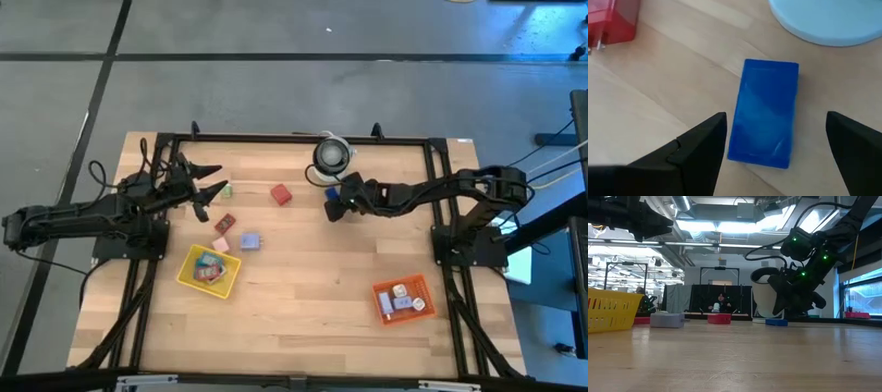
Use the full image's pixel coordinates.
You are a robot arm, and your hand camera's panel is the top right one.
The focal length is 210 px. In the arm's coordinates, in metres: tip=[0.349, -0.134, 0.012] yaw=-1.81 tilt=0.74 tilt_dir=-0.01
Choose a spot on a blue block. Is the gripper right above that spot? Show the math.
Blue block: pixel (764, 110)
Where the gripper would land: (781, 123)
Offset right in the image ≈ -0.009 m
Offset up in the image ≈ 0.007 m
Image right, in the arm's axes = (cos(yaw), sin(yaw)) = (cos(-1.81), sin(-1.81)) = (-0.237, -0.972)
Image up, in the arm's axes = (-sin(yaw), cos(yaw)) = (0.972, -0.237)
Move = offset right × image right + offset up × image up = -0.009 × (-0.237, -0.972) + 0.007 × (0.972, -0.237) = (0.009, 0.007) m
Goal = tip + move = (0.349, -0.134) + (0.009, 0.007) = (0.358, -0.127) m
Length of the move = √(0.009² + 0.007²) = 0.011 m
Lined up (within 0.02 m)? 0.011 < 0.02, so yes
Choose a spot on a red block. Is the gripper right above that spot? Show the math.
Red block: pixel (600, 8)
Where the gripper would land: (781, 123)
Offset right in the image ≈ -0.133 m
Offset up in the image ≈ 0.088 m
Image right, in the arm's axes = (cos(yaw), sin(yaw)) = (cos(-1.81), sin(-1.81)) = (-0.237, -0.972)
Image up, in the arm's axes = (-sin(yaw), cos(yaw)) = (0.972, -0.237)
Move = offset right × image right + offset up × image up = -0.133 × (-0.237, -0.972) + 0.088 × (0.972, -0.237) = (0.117, 0.108) m
Goal = tip + move = (0.349, -0.134) + (0.117, 0.108) = (0.466, -0.026) m
Length of the move = √(0.117² + 0.108²) = 0.159 m
Lined up (within 0.02 m)? 0.159 ≥ 0.02, so no
